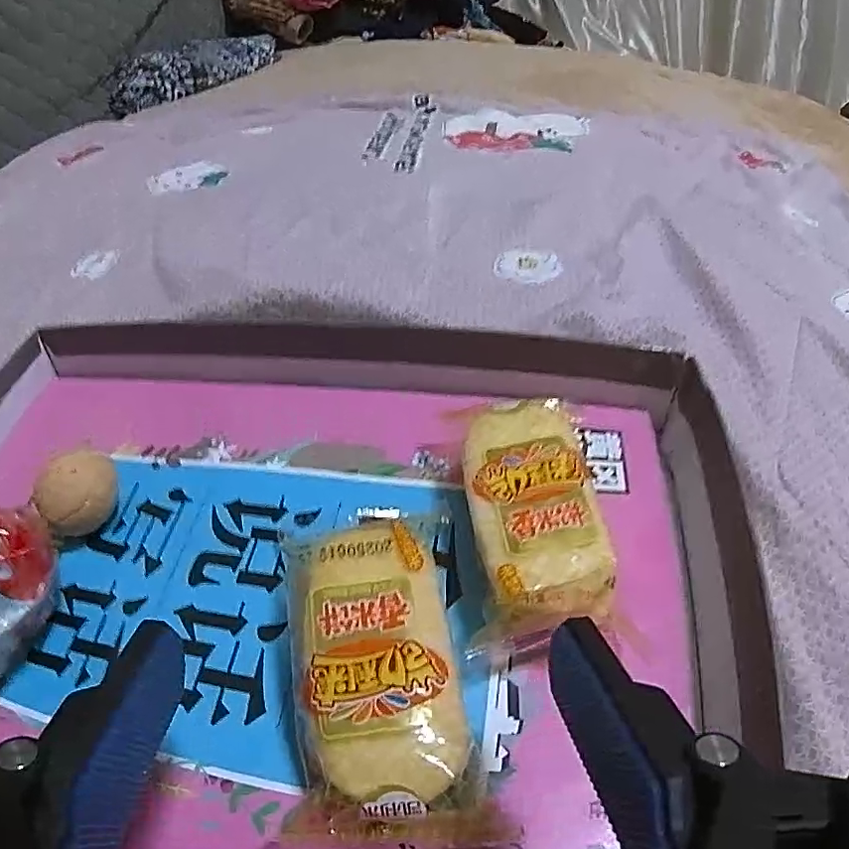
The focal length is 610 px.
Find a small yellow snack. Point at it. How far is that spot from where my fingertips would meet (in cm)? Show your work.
Where the fingertips would meet: pixel (375, 634), depth ≈ 12.9 cm
Small yellow snack: pixel (544, 545), depth ≈ 16.6 cm
Ahead = object depth - fingertip depth = 16.6 - 12.9 = 3.7 cm
Right of the fingertips ≈ 4.8 cm
Down from the fingertips ≈ -1.4 cm
Distance = √(ahead² + right² + down²) = √(3.7² + 4.8² + (-1.4)²) = 6.2 cm
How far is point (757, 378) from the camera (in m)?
0.237
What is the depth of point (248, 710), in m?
0.164
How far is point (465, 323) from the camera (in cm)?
27.4
